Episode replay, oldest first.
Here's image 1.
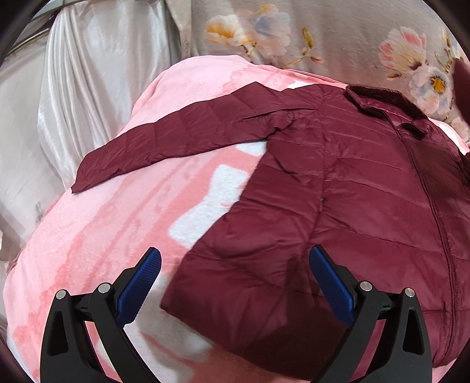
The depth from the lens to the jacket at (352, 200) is 0.151 metres.
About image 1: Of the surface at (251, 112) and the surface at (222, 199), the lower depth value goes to the surface at (222, 199).
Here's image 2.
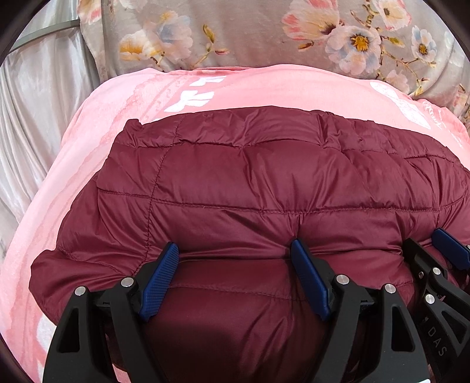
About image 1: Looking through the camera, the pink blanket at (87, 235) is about 0.176 metres away.
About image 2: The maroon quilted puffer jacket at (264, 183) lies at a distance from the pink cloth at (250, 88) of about 0.343 metres.
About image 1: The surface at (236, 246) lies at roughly 0.132 metres from the camera.
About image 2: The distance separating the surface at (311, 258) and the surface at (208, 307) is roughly 0.059 metres.
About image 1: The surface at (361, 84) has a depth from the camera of 0.385 metres.
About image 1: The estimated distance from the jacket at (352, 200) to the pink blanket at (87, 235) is 0.312 metres.
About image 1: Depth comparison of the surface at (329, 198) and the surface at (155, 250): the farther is the surface at (329, 198).
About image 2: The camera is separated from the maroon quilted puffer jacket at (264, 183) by 0.117 metres.
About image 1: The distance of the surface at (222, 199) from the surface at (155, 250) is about 0.099 metres.
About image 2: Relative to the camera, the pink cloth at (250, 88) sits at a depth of 0.363 metres.
